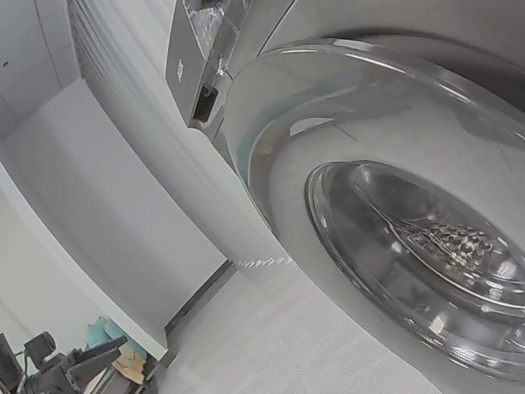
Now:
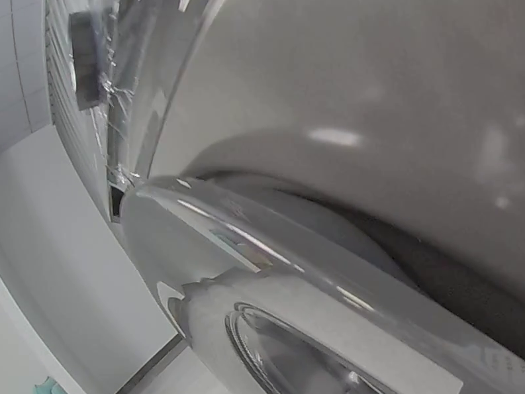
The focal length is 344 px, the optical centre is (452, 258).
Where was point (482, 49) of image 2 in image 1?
out of view
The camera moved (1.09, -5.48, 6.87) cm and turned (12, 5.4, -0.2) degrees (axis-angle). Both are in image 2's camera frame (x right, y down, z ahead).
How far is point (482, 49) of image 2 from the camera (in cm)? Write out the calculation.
Match in image 1: out of view, so can't triangulate
Depth ≈ 5.2 cm
